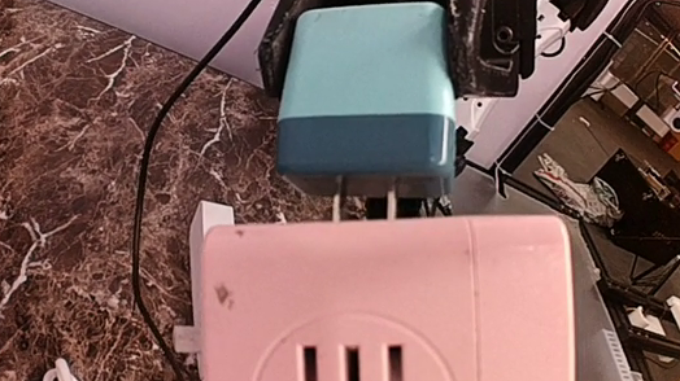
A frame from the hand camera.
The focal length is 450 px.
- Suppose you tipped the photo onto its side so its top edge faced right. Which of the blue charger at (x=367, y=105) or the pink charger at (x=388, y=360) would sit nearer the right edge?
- the blue charger
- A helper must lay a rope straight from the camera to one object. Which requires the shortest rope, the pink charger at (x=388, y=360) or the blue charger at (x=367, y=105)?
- the pink charger
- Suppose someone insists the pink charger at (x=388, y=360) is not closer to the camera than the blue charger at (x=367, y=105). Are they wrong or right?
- wrong
